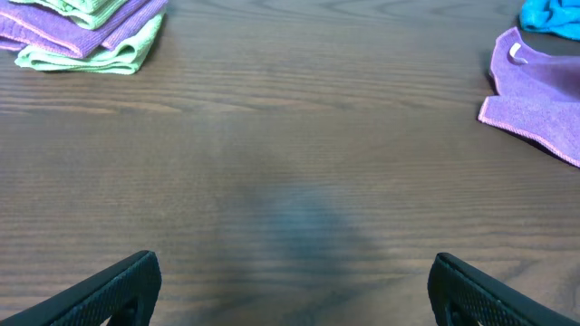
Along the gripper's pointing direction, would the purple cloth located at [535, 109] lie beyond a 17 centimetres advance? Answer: Yep
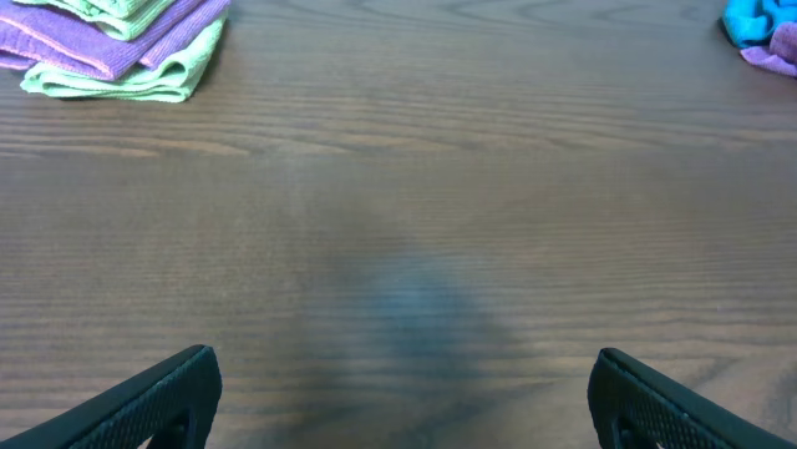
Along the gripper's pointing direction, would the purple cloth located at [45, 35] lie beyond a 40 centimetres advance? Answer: Nope
